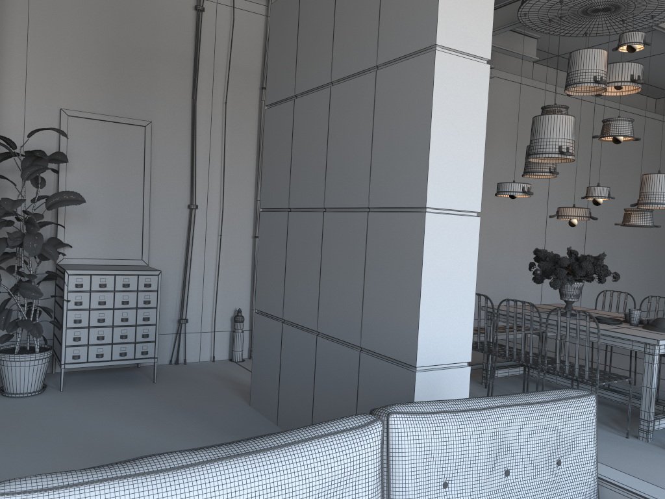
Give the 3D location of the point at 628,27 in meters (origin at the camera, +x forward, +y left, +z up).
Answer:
(5.78, -2.97, 2.22)

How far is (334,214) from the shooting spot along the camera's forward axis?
145 inches

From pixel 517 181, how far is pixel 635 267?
3408 millimetres

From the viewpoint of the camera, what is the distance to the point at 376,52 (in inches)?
131

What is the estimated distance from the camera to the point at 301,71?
411 centimetres

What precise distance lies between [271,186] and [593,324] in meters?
2.97

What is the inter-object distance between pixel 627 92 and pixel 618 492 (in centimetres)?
475

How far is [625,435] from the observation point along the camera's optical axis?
4503 millimetres

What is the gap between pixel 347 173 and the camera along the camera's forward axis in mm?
3566

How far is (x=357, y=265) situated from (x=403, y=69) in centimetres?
114

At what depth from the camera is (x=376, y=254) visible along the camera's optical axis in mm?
3273

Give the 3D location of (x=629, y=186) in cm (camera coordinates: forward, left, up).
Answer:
(999, -516, 109)

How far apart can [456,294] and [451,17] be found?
56.4 inches

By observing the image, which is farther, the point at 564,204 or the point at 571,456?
the point at 564,204

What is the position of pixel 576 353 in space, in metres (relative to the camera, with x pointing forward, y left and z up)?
(4.35, -1.84, -0.78)

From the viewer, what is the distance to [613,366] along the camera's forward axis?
707 centimetres

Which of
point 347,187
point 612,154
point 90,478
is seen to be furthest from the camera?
point 612,154

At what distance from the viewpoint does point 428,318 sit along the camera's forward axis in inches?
117

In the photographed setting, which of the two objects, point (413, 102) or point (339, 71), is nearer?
point (413, 102)

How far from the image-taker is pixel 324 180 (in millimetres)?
3798

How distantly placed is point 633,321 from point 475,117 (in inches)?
116

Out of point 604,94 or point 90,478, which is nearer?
point 90,478

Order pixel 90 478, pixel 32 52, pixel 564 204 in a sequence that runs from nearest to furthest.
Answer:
1. pixel 90 478
2. pixel 32 52
3. pixel 564 204
